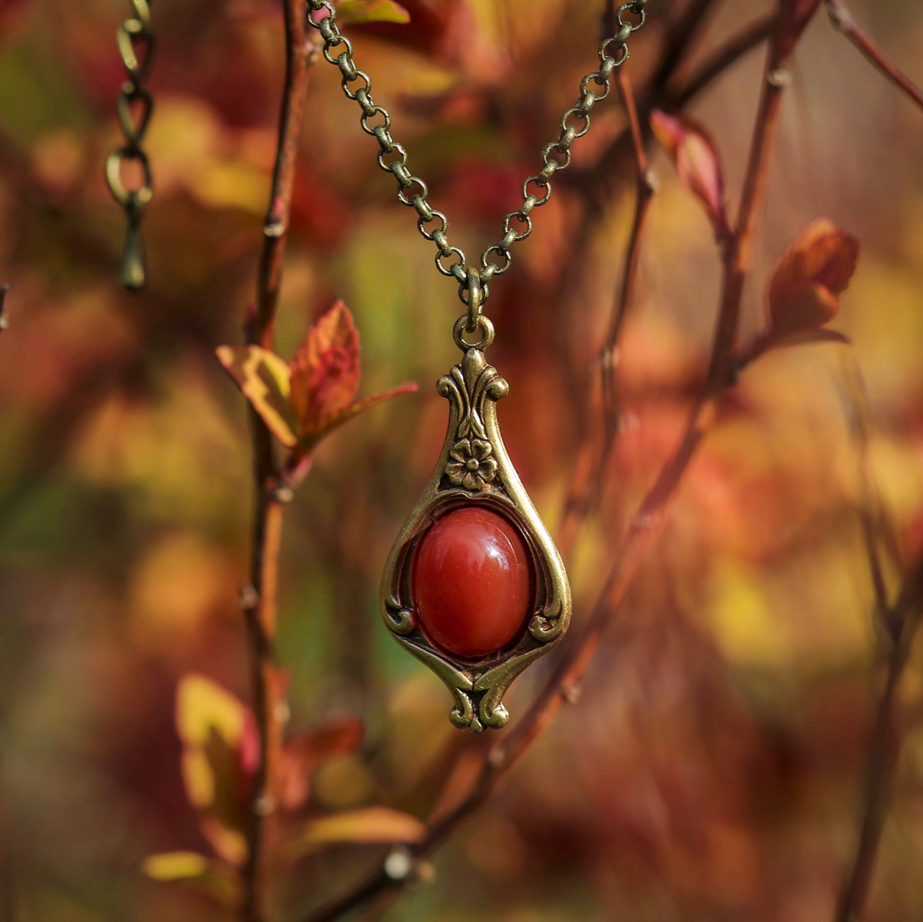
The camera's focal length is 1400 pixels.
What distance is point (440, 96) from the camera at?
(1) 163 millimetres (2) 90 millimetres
(1)
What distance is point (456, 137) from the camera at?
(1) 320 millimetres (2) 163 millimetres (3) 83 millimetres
(2)
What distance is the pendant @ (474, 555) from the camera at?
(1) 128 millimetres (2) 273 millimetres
(1)
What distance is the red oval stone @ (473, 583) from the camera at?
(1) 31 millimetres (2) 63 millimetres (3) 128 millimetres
(3)
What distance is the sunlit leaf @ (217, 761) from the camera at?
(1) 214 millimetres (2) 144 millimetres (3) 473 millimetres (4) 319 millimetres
(2)
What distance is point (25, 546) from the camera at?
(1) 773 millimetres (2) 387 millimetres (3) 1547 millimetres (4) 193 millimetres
(4)
